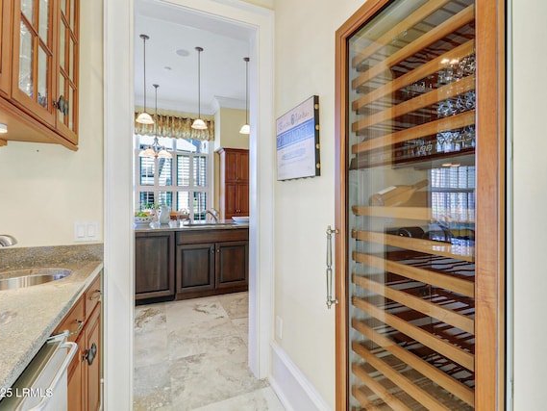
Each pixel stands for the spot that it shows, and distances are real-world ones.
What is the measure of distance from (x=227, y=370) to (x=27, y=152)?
6.59ft

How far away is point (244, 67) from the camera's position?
5094 mm

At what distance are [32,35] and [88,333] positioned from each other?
1.31m

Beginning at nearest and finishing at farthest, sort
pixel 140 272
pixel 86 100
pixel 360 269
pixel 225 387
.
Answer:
pixel 360 269 < pixel 86 100 < pixel 225 387 < pixel 140 272

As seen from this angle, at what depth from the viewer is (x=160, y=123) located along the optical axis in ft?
22.3

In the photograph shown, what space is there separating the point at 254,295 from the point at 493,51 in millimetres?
2047

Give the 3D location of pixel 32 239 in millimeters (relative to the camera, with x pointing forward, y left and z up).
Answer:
(1701, 1362, -190)

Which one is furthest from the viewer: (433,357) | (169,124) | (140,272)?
(169,124)

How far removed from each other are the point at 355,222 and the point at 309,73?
935mm

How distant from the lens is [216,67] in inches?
202

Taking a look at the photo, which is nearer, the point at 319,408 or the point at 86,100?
the point at 319,408

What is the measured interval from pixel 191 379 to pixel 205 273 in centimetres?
183

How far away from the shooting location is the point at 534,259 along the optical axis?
63 cm

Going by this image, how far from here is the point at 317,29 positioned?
159cm

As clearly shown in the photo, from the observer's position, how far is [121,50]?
183cm

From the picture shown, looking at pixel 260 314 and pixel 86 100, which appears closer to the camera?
pixel 86 100

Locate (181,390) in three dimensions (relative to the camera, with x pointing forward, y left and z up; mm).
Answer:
(2084, 649, -1305)

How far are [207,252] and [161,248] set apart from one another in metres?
0.57

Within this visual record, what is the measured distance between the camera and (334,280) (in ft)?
4.70

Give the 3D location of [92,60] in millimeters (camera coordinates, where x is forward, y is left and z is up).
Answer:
(1801, 1088, 876)

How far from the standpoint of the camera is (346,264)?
136cm

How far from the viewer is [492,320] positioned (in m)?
0.71

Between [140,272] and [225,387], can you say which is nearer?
[225,387]
